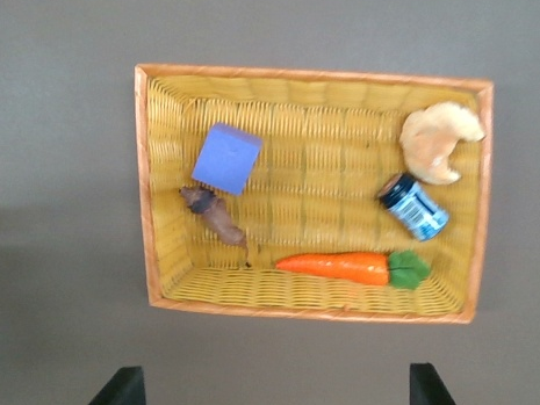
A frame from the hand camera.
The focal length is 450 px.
wrist-cam gripper alignment to the blue-labelled can at [403, 196]	Right by 124 millimeters, up by 30 millimeters
Up or down in image to aim the gripper at the yellow basket at [328, 127]	Up
the purple cube at [230, 150] offset left or right of the jaws	Left by 73 millimeters
